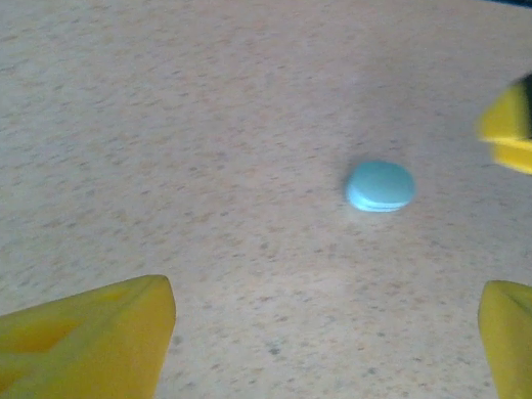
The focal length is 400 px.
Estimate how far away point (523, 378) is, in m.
0.075
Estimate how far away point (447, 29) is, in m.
0.531
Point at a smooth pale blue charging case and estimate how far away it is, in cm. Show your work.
Pixel: (380, 185)
Edges: (380, 161), (380, 211)
Size in the image = 211 - 161 = 50 px
Physical size: about 4.4 cm
Distance from the camera = focal length * physical size / size in the image = 400 * 4.4 / 50 = 35.2 cm
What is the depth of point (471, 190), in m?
0.399
